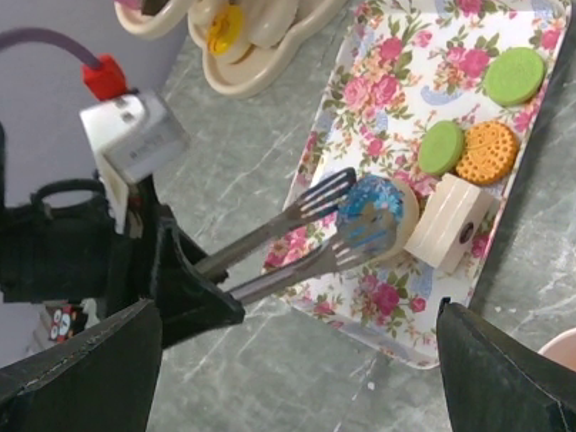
The floral tray @ <417, 53> lies roughly 40 cm from the fingertips.
Compared with the jaws, the orange cookie @ <489, 153> is off to the right.
Depth-wise, along the approach, the orange cookie @ <489, 153> lies in front of the fingers by 23 cm.
